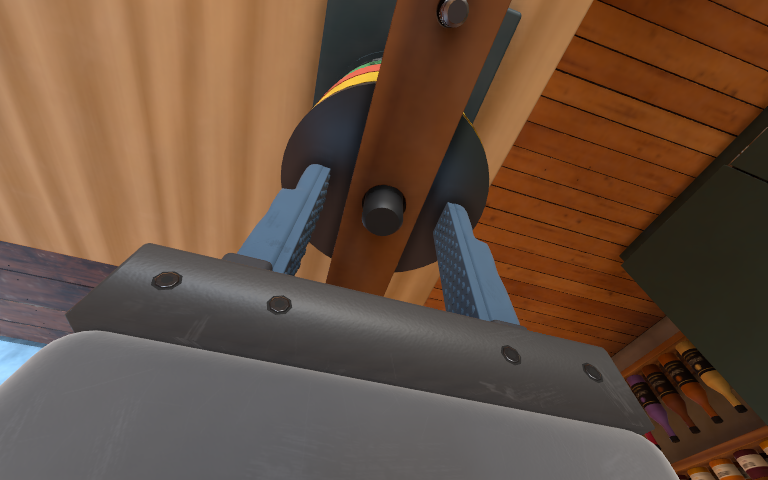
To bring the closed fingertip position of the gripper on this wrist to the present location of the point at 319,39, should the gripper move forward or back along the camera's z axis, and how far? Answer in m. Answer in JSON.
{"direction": "forward", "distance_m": 0.091}

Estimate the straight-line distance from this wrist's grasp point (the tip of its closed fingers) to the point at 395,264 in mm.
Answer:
42

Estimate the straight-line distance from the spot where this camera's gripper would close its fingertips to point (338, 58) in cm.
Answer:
15.7

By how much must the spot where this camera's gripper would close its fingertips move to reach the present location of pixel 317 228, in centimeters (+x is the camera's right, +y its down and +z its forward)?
(-3.9, 1.2, 2.3)

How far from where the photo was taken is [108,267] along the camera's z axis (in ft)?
5.189

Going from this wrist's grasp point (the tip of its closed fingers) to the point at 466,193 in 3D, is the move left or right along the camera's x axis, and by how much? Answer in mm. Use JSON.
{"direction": "right", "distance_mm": 43}

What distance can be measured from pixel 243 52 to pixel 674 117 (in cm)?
142.2

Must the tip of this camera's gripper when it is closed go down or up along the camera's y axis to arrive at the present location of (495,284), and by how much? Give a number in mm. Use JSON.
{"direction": "down", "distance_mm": 35}

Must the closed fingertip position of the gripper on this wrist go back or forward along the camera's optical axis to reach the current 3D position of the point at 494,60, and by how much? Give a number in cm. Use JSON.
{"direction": "forward", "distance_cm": 8.4}

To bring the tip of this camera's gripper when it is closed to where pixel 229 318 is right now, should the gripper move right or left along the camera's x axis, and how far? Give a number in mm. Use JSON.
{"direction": "left", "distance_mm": 28}

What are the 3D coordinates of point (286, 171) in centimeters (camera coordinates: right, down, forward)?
(-5.0, -3.5, 15.4)

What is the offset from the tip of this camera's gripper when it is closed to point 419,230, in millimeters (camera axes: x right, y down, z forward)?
(20, 14, 21)

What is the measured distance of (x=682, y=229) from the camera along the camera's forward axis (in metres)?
1.126

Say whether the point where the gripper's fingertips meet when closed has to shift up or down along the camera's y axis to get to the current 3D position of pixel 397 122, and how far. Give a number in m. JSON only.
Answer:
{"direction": "up", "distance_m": 0.031}

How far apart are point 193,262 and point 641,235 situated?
1.745 m

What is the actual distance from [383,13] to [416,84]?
14.6 cm

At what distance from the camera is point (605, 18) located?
35.35 inches

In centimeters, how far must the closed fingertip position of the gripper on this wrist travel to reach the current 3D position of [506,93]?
18.8

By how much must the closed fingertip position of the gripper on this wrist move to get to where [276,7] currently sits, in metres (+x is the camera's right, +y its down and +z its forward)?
(-0.084, -0.161, 0.080)

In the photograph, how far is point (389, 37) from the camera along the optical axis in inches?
4.34
